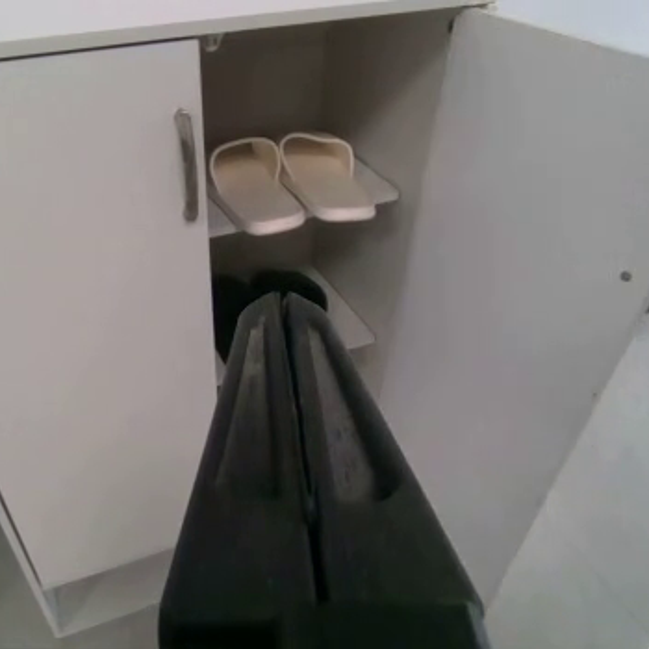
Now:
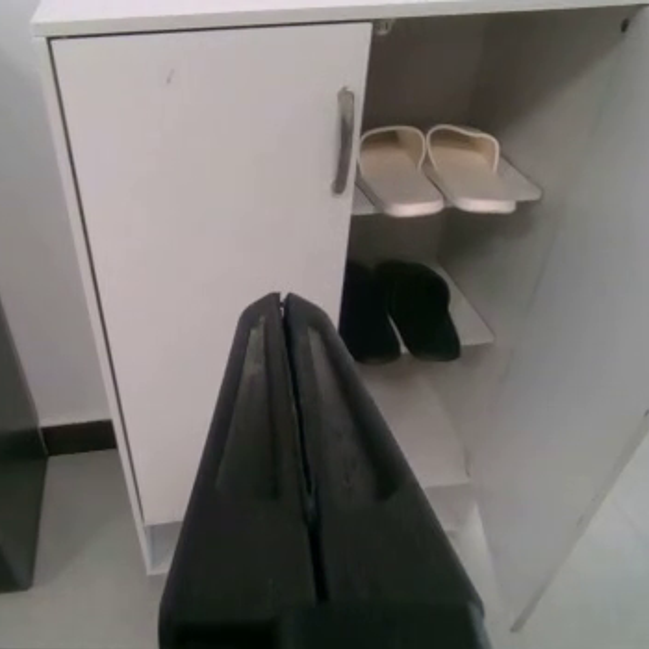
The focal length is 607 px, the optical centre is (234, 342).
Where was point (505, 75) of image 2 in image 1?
[348, 78]
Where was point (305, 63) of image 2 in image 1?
[131, 87]
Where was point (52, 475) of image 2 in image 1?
out of view
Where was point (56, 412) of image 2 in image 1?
out of view
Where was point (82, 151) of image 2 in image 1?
out of view
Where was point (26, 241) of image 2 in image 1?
out of view
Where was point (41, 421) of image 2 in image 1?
out of view
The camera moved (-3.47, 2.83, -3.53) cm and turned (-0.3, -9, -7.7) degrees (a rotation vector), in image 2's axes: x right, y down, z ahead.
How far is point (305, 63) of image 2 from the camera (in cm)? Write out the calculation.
Match in image 1: (131, 87)
Lens distortion: small
With the camera's turn undone = (131, 87) rotated by (0.3, 9, 7.7) degrees = (262, 81)
Disparity in x = 262 − 305 = -43 px
Pixels from centre = 262 − 234 = 28 px
Depth = (focal length × move right − pixels from centre × move ahead) / disparity = (607 × (-3.47) − 28 × (-3.53)) / (-43) = (-2106.29 − (-98.84)) / (-43) = -2007.45 / (-43) = 46.7 cm
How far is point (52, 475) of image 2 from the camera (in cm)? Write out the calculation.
Match in image 1: out of view, so can't triangulate
Depth by eye ≈ 99.3 cm
